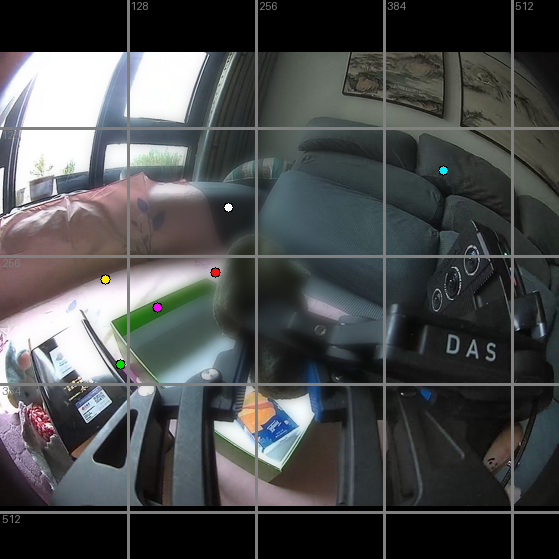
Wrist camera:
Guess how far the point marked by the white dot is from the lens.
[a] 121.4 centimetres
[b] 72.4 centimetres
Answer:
b
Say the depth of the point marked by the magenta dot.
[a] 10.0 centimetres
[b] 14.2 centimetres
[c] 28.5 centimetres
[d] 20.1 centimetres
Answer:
c
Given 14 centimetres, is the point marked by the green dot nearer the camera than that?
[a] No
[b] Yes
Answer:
a
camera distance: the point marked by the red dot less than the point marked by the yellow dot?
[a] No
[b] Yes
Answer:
a
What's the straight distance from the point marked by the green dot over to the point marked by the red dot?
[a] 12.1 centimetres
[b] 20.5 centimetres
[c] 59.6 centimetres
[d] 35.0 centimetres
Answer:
d
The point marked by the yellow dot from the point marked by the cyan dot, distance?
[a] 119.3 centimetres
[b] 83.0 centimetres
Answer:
a
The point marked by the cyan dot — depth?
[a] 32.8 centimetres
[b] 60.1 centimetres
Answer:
b
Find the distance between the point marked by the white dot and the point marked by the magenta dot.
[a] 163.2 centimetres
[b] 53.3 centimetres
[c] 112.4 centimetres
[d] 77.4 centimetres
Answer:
b
